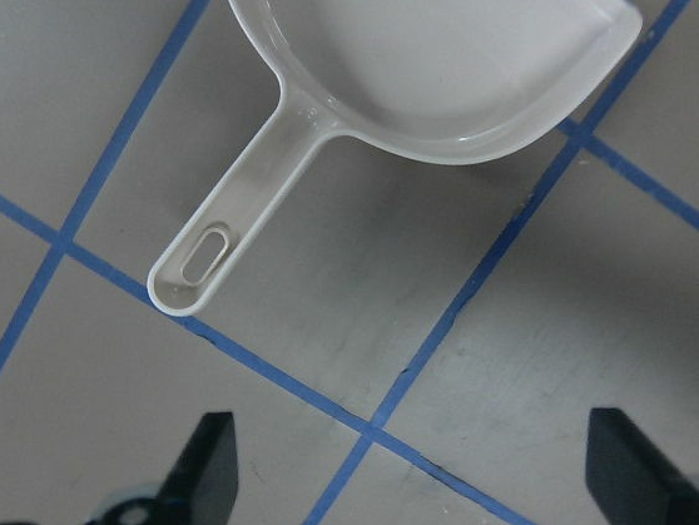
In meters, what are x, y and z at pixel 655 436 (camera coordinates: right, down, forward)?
(0.213, 0.121, 0.399)

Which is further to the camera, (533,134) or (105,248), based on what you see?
(105,248)

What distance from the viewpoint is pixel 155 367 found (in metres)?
0.398

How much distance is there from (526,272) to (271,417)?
0.198m

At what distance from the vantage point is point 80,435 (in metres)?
0.408

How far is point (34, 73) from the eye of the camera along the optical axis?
1.199 feet

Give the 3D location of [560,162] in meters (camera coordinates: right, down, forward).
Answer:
(0.133, -0.063, 0.367)

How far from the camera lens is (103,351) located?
396 millimetres

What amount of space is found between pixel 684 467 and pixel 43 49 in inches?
19.88

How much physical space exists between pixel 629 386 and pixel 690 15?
0.238 m

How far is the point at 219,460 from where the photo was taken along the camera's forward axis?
0.126m

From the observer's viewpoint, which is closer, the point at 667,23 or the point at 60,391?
the point at 667,23

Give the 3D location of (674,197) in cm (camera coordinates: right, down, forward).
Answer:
(20.8, -4.2, 36.9)

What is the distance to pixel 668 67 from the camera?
355mm

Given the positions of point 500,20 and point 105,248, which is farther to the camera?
point 105,248

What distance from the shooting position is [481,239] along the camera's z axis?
0.377 meters

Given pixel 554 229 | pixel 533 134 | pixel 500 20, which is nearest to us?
pixel 533 134

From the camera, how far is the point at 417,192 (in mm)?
373

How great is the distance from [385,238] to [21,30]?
0.832 ft

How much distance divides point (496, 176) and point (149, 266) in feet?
0.756

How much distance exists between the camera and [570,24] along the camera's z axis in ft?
1.141

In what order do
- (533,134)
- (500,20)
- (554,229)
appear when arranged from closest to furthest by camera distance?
1. (533,134)
2. (500,20)
3. (554,229)
